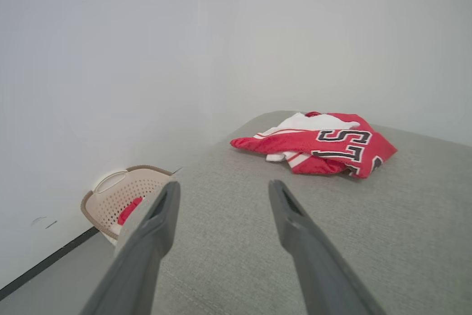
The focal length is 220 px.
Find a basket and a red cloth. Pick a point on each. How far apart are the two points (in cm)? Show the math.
Basket: at (107, 200), depth ≈ 70.4 cm
Red cloth: at (354, 149), depth ≈ 29.7 cm
Gap across the image ≈ 57.0 cm
Depth gap = 70.4 − 29.7 = 40.7 cm
Total distance = √(gap across the image² + depth gap²) = √(57.0² + 40.7²) = 70.0 cm
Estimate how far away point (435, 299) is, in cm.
18.3
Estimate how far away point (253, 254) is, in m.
0.237
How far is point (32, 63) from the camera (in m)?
0.479
